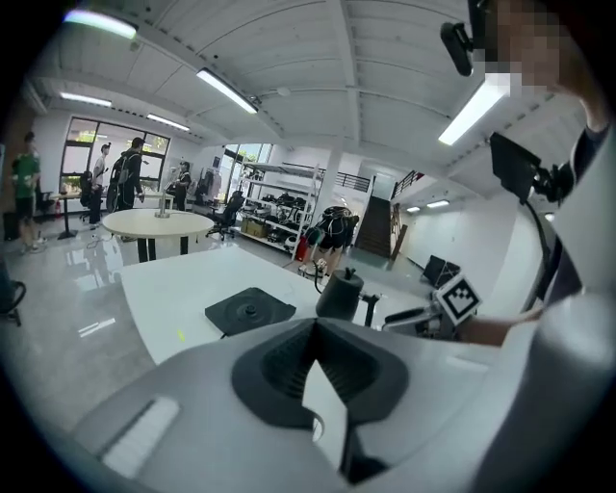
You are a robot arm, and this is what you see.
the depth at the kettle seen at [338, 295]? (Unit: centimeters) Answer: Approx. 40.3 centimeters.
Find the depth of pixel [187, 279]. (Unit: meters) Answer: Approx. 0.401 meters.
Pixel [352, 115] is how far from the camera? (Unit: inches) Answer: Approx. 66.5 inches.
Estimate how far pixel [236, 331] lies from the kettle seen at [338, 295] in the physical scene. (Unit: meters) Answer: Approx. 0.281 meters.
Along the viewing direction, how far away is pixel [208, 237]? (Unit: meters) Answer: Approx. 2.798 meters.
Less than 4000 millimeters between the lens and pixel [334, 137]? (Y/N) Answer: Y.
